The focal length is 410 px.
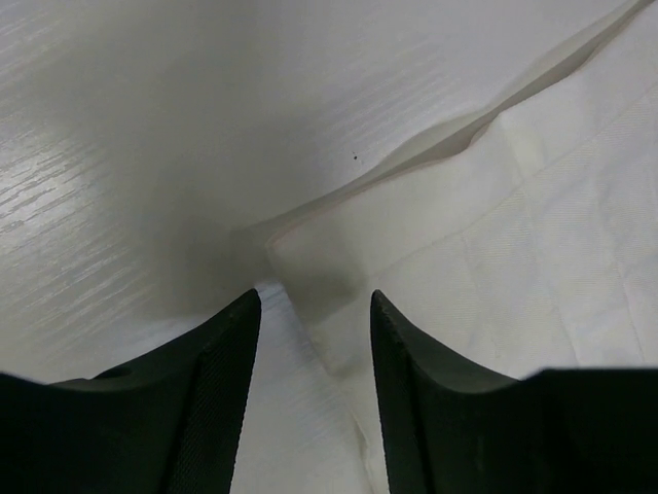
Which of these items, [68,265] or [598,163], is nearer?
[68,265]

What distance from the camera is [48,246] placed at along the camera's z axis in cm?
12.1

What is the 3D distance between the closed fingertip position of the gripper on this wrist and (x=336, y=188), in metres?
0.040

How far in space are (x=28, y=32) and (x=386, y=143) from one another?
0.109 m

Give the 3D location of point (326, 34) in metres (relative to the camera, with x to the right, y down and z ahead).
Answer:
(-0.001, -0.068, 0.126)

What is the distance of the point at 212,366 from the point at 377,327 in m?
0.051

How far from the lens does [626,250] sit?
0.719 ft

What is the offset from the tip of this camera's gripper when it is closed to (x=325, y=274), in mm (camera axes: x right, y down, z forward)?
(5, -7, 10)

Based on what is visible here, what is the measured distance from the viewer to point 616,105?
7.10 inches

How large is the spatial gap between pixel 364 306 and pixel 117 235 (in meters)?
0.098

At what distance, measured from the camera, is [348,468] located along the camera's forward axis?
8.24 inches

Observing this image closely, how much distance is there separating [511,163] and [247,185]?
11.2 cm

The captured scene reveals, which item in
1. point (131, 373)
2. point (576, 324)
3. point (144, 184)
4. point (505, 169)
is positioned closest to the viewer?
point (131, 373)

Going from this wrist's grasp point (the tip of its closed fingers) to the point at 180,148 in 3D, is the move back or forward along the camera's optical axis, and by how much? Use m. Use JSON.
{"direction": "back", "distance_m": 0.026}

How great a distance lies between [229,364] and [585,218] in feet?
0.611

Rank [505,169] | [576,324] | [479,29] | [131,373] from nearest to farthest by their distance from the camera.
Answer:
[131,373]
[479,29]
[505,169]
[576,324]

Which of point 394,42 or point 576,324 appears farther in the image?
point 576,324

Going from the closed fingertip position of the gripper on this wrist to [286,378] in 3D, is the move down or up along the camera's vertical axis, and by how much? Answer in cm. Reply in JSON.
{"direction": "down", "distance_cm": 3.8}

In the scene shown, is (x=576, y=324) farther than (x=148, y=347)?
Yes

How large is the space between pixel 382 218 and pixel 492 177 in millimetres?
53

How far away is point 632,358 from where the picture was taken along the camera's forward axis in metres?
0.261

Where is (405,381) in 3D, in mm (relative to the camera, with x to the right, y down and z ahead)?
(15, 25, 79)

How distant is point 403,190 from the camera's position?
0.158 meters

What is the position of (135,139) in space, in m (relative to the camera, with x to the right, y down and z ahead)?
(-0.057, -0.033, 0.118)

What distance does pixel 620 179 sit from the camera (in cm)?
19.9

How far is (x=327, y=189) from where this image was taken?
0.480 ft

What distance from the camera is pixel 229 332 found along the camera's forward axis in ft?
0.342
